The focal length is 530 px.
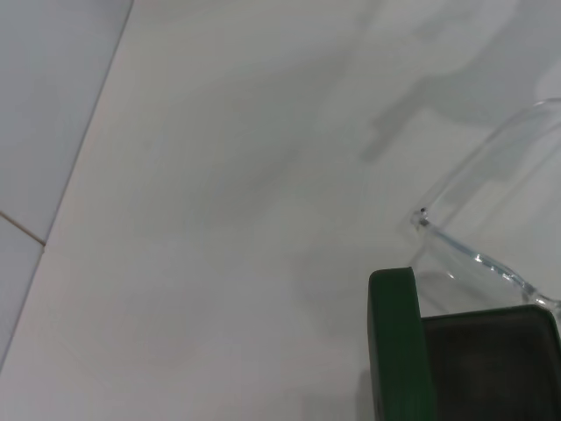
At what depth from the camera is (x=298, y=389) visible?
30.9 cm

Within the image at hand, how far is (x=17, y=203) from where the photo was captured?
0.431 m

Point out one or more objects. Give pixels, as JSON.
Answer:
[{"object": "glasses", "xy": [478, 259]}]

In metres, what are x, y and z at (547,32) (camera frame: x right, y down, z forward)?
(0.191, -0.127, 0.378)

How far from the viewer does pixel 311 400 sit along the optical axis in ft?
0.994

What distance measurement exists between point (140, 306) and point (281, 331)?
11.6 centimetres

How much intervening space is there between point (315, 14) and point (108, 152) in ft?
0.764

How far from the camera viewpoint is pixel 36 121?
46.1cm

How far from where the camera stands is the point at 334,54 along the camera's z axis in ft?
1.497

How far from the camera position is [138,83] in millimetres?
554

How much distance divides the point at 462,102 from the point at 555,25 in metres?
0.086

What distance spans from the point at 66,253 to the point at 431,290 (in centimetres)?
30.0

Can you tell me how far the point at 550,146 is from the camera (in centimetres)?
33.0

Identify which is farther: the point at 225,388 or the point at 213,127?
the point at 213,127

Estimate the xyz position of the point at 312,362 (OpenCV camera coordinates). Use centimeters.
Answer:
(2.2, 8.8, 31.4)

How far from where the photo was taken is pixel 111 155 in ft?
1.650

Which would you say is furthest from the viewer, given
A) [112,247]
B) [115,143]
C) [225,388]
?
[115,143]

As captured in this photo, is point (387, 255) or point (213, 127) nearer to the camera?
point (387, 255)
